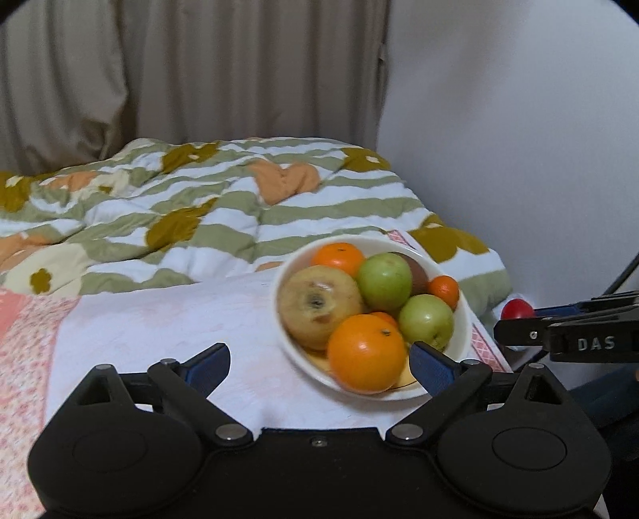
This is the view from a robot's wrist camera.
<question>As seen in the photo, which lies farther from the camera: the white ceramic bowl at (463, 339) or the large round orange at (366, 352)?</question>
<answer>the white ceramic bowl</answer>
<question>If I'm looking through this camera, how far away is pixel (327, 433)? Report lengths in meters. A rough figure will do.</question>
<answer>0.06 m</answer>
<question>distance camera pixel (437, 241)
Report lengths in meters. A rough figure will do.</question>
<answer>0.56 m</answer>
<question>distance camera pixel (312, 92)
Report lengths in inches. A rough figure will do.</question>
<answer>46 in</answer>
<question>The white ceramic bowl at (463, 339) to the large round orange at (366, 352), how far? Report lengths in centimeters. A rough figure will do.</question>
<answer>12 cm</answer>
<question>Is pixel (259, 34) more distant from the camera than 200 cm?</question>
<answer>no</answer>
